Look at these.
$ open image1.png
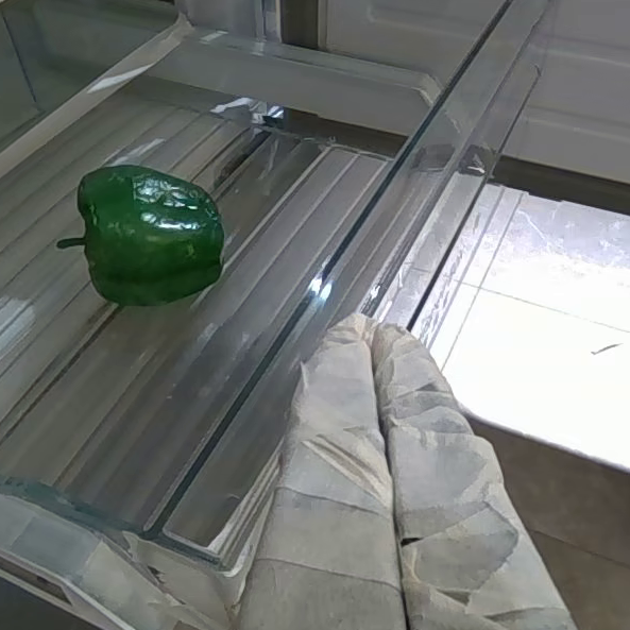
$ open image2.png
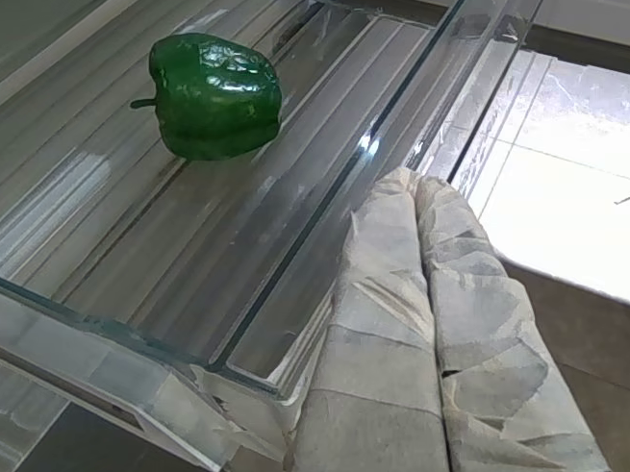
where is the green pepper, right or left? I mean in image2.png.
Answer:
left
